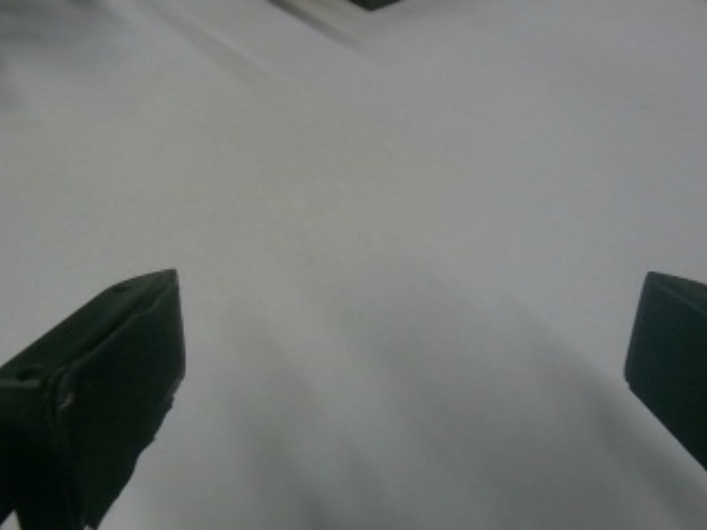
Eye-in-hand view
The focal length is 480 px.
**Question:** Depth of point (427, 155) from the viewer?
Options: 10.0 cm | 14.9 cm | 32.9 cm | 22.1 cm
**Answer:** 22.1 cm

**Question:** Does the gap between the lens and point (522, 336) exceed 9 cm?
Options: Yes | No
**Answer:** Yes

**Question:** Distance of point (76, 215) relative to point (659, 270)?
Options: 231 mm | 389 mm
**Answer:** 231 mm

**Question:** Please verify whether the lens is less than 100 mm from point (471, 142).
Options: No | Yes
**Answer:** No

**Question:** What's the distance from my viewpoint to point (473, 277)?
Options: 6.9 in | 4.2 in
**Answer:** 6.9 in

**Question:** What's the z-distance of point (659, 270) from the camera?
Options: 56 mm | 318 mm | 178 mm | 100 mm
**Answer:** 178 mm

